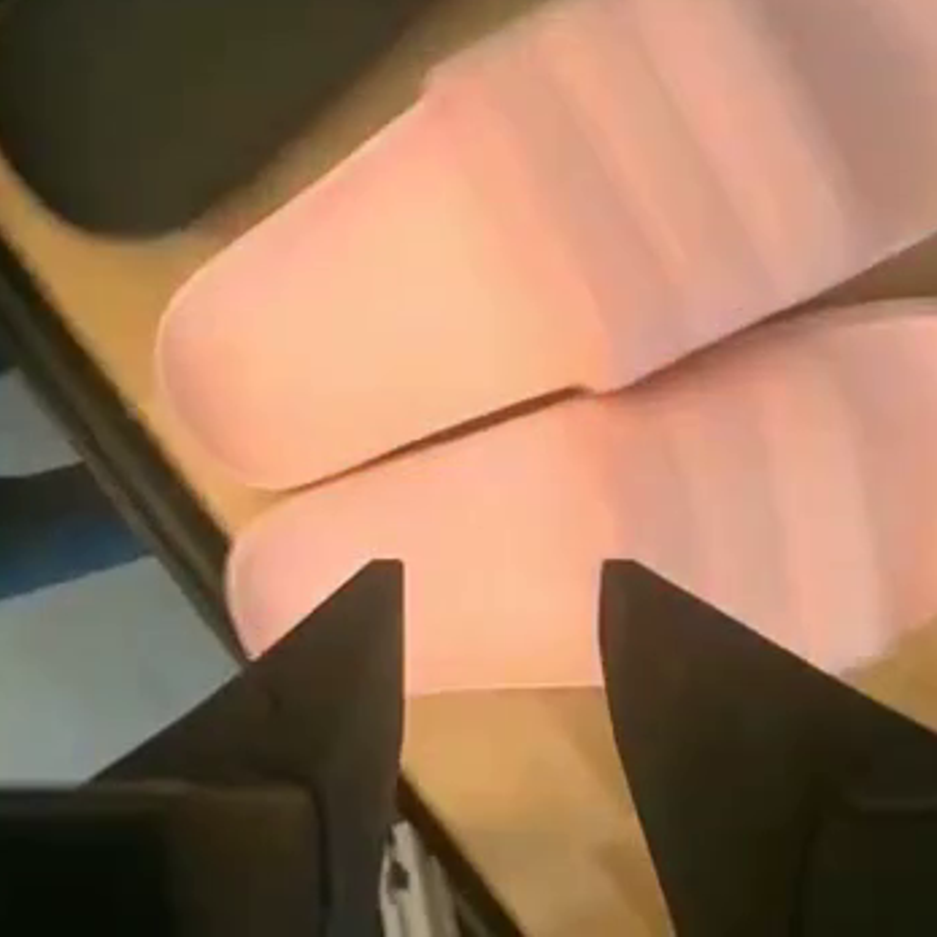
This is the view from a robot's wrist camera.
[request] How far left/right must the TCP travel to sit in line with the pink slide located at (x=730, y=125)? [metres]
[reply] Compared with the fingertips, the pink slide located at (x=730, y=125) sits off to the side by 0.060 metres right.
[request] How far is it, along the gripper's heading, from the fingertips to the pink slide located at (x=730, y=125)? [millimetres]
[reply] Ignoring sideways offset, the pink slide located at (x=730, y=125) is ahead of the fingertips along the tool axis by 130 millimetres.
